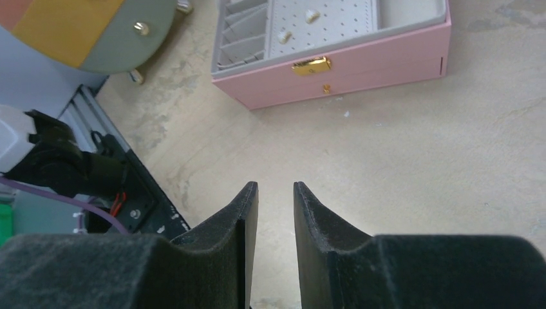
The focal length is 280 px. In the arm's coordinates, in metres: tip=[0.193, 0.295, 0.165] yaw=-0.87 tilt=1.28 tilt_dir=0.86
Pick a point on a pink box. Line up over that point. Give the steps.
Pink box: at (400, 58)
Going straight down, the gripper lands at: (348, 221)
Error right in the picture ≈ 0.071 m
Error up in the picture ≈ 0.132 m
Picture right, in the arm's axes = (cos(yaw), sin(yaw)) = (cos(-0.87), sin(-0.87)) = (0.645, -0.764)
Picture up, in the arm's axes = (-sin(yaw), cos(yaw)) = (0.764, 0.645)
Move = error right · picture right + error up · picture up = 0.071 · (0.645, -0.764) + 0.132 · (0.764, 0.645) = (0.147, 0.031) m
Target = tip + move = (0.193, 0.295) + (0.147, 0.031) = (0.340, 0.326) m
Distance to move = √(0.147² + 0.031²) = 0.150 m
Already lined up (within 0.02 m)? 0.150 ≥ 0.02, so no
